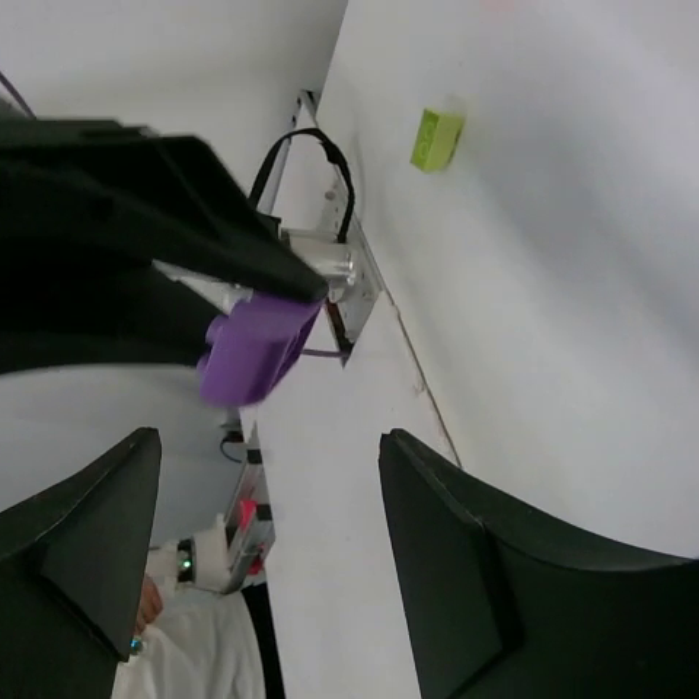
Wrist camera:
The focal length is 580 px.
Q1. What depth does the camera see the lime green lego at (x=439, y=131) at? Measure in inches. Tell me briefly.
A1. Looks like 18.2 in.

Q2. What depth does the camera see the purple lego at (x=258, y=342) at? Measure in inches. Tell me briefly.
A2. Looks like 7.1 in.

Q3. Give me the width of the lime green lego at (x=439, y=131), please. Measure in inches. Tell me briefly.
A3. I'd put it at 1.3 in.

